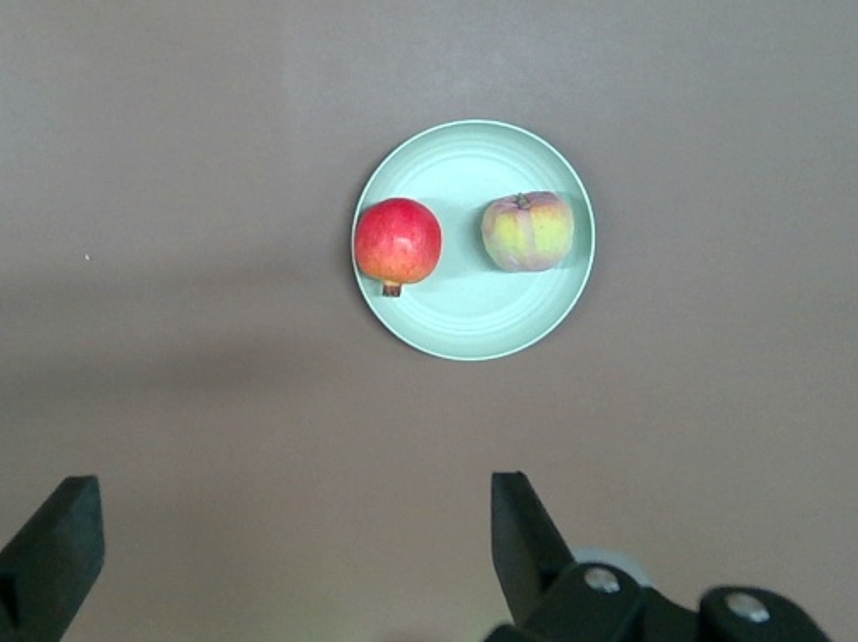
Before grasping the round red pomegranate, what lateral and vertical alignment move is needed? Measure in meters. Answer: right by 0.064, up by 0.022
How far ahead along the tool axis is the round red pomegranate from the TCP? Measure in meters. Just the number. Answer: 0.403
